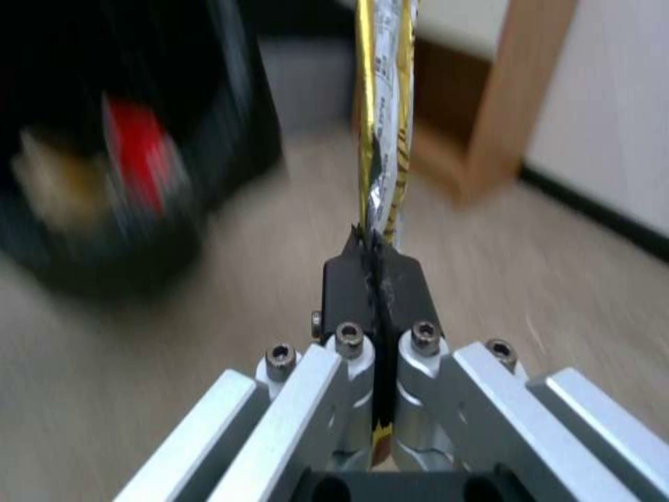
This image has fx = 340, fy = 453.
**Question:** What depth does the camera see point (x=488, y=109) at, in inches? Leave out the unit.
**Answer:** 28.7

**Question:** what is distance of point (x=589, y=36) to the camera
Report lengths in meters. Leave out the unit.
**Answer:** 0.806

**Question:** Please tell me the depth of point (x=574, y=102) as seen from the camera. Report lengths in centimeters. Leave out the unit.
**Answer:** 86.0

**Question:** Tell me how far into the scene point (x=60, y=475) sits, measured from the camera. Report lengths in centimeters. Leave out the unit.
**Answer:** 34.7

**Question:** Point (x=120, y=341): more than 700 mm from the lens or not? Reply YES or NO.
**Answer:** NO.

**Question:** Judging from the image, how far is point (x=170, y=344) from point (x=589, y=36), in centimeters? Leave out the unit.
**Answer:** 102.1

